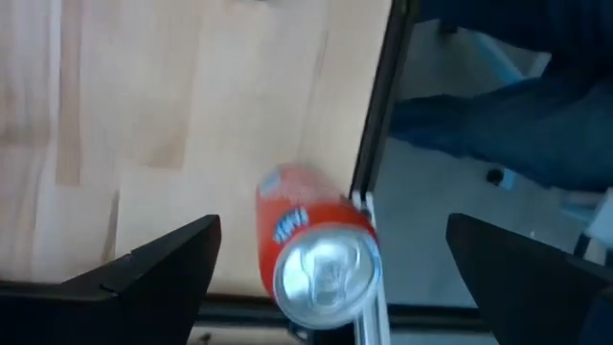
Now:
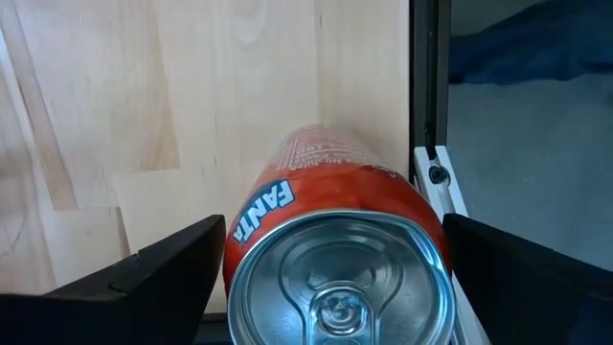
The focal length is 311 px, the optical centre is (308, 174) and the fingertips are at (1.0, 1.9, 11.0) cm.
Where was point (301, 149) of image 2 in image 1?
[300, 188]
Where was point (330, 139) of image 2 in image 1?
[313, 181]
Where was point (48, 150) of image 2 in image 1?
[68, 134]
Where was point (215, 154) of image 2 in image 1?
[212, 166]
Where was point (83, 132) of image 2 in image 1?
[107, 126]
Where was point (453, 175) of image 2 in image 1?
[373, 215]
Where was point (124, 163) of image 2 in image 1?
[135, 156]
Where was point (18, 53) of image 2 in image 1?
[70, 50]
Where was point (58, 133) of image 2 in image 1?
[84, 121]
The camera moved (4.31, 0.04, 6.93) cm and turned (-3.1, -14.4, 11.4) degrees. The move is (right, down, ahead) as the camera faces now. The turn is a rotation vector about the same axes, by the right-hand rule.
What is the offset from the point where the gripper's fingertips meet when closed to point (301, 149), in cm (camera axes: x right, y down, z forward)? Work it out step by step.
Same point in image 1: (300, 188)
Lens distortion: small
Corrected for the turn = (300, 188) rotated by (3.1, 14.4, -11.4) degrees = (380, 165)
Disparity in x = 380 - 301 = 79 px
Pixels from centre = 380 - 308 = 72 px
Depth = (focal length * move right - pixels from centre * move ahead) / disparity = (311 * 4.31 - 72 * 6.93) / 79 = (1340.41 - 498.96) / 79 = 841.45 / 79 = 10.7 cm
Right of the camera = (x - centre x) * depth / focal length = (301 - 308) * 10.7 / 311 = -0.2 cm
Down from the camera = (y - centre y) * depth / focal length = (149 - 174) * 10.7 / 311 = -0.9 cm
Offset = (right, down, depth) - fingertips = (-0.2, -0.9, 10.7) - (1.0, 1.9, 11.0) = (-1.2, -2.8, -0.3) cm
Between the fingers? no
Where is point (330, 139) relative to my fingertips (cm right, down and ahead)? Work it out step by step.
Same point in image 1: (313, 181)
Lens distortion: small
Corrected for the turn = (313, 181) rotated by (3.1, 14.4, -11.4) degrees = (392, 155)
Disparity in x = 392 - 330 = 62 px
Pixels from centre = 392 - 308 = 84 px
Depth = (focal length * move right - pixels from centre * move ahead) / disparity = (311 * 4.31 - 84 * 6.93) / 62 = (1340.41 - 582.12) / 62 = 758.29 / 62 = 12.2 cm
Right of the camera = (x - centre x) * depth / focal length = (330 - 308) * 12.2 / 311 = 0.9 cm
Down from the camera = (y - centre y) * depth / focal length = (139 - 174) * 12.2 / 311 = -1.4 cm
Offset = (right, down, depth) - fingertips = (0.9, -1.4, 12.2) - (1.0, 1.9, 11.0) = (-0.1, -3.3, 1.2) cm
Between the fingers? no
